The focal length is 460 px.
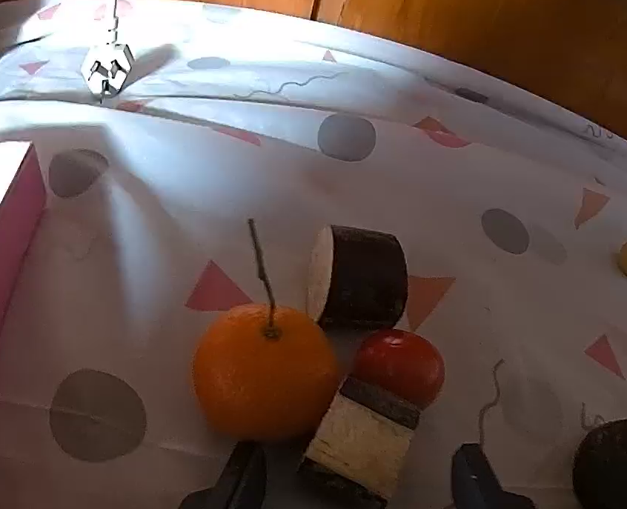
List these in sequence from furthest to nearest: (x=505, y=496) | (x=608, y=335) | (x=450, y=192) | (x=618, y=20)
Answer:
(x=618, y=20) > (x=450, y=192) > (x=608, y=335) > (x=505, y=496)

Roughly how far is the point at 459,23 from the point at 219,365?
1.165ft

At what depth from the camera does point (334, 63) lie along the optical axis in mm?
331

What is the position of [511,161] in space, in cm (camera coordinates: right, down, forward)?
(11.5, -5.8, 24.9)

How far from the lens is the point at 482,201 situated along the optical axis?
244 mm

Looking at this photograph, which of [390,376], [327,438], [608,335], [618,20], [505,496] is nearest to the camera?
[505,496]

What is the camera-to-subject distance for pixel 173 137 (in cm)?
20.8

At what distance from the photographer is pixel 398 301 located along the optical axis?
147 millimetres

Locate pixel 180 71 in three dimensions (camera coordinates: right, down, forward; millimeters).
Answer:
(-94, -130, 293)

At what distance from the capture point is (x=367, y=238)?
15.3 centimetres

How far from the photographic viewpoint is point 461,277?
0.201 m

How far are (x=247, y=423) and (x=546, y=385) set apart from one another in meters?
0.129

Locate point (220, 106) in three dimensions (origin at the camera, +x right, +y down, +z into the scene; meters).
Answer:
(-0.052, -0.084, 0.242)

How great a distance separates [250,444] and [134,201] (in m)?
0.119

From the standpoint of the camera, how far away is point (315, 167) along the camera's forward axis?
22.8 cm

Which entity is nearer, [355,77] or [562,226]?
[562,226]

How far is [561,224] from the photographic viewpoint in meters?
0.253

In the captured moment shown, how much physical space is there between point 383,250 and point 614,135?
0.357 m

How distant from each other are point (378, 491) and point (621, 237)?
0.263 meters

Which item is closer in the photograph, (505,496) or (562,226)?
(505,496)

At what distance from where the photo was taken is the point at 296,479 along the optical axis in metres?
0.118

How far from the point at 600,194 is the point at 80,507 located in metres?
0.316
